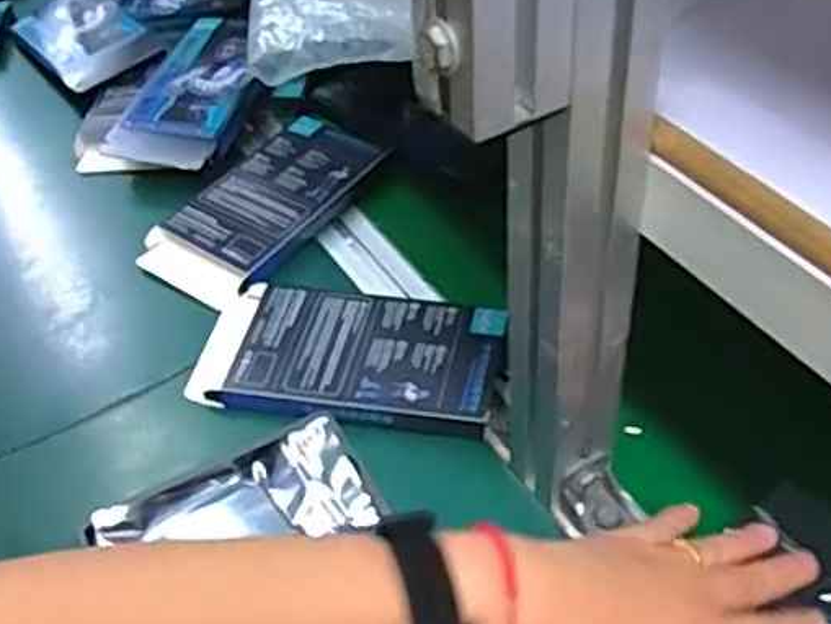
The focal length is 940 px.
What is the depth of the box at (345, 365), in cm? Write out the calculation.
Edge pixels: (205, 343), (499, 372)
Actual size: about 18.8 cm
Apparent size = sqrt((499 - 205)^2 + (372 - 343)^2) = 295 px
Depth = focal length * actual size / apparent size = 940 * 18.8 / 295 = 59.9 cm
